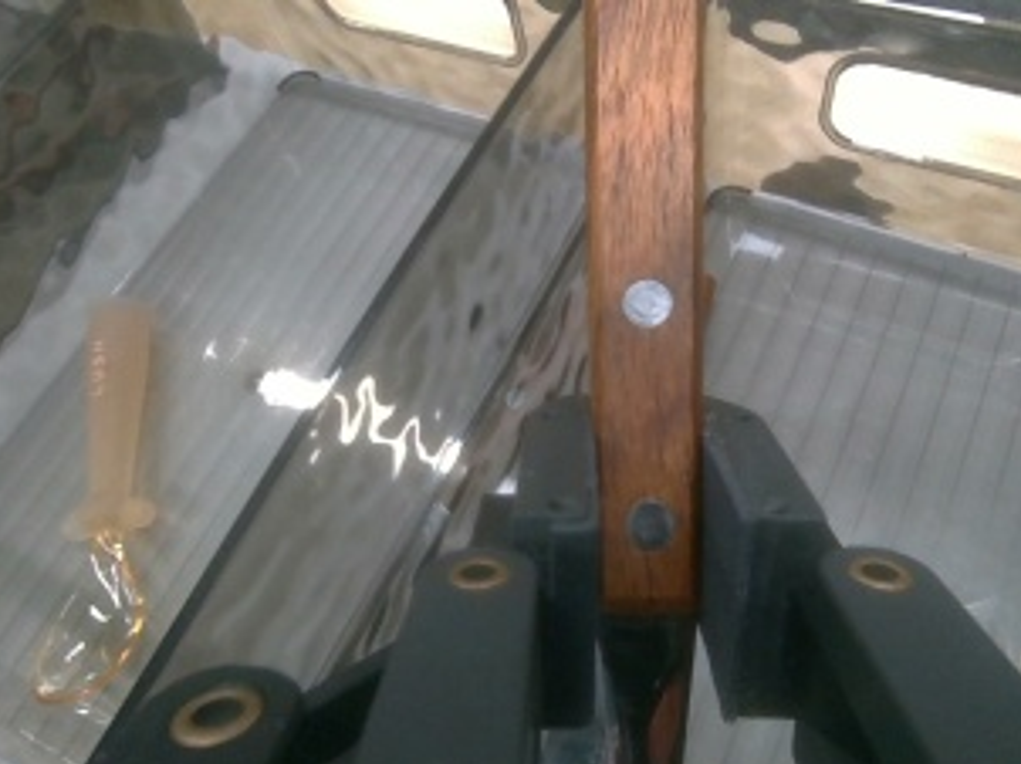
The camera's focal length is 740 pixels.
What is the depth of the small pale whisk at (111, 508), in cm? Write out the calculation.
True span ≈ 12.3 cm
Edge pixels: (82, 700), (143, 306)
Span in pixels = sqrt((143 - 82)^2 + (700 - 306)^2) = 399 px
Depth = focal length * true span / span in pixels = 740 * 12.3 / 399 = 22.8 cm
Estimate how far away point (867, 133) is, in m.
0.211
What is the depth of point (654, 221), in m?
0.077
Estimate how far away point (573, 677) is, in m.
0.069
